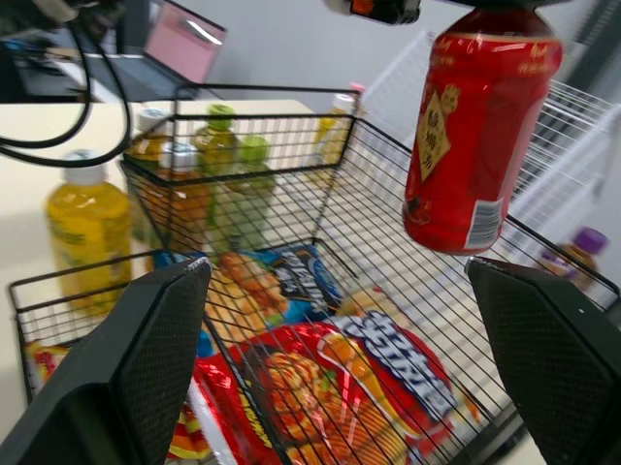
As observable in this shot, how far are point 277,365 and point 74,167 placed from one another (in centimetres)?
22.2

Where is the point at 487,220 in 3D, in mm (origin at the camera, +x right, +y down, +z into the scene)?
(88, -8, 190)

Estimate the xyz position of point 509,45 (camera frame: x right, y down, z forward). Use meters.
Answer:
(0.080, -0.078, 0.153)

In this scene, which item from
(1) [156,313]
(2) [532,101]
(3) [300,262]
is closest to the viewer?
(1) [156,313]

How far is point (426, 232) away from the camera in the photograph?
0.204 m

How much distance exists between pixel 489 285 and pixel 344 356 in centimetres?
23.3

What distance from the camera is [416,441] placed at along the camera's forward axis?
0.277 m

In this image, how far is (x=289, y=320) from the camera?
0.338 metres

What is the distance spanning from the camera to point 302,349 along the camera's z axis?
12.18 inches

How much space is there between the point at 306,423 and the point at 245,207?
223 mm

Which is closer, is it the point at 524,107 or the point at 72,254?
the point at 524,107

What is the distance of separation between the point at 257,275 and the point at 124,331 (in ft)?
1.001

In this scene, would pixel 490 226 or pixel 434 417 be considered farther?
pixel 434 417

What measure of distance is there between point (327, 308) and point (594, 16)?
666 mm

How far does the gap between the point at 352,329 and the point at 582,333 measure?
0.916 ft

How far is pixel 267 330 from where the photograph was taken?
318 millimetres

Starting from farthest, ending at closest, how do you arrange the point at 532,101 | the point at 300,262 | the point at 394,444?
the point at 300,262 → the point at 394,444 → the point at 532,101

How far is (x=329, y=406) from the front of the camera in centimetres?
27.6

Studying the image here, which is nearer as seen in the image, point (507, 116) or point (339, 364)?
point (507, 116)

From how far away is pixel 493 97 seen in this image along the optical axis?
0.162m

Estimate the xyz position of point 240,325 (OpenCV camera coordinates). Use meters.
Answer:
(-0.059, 0.073, 0.305)

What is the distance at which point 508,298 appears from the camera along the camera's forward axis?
0.275 feet

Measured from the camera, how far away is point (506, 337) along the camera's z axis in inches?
3.32
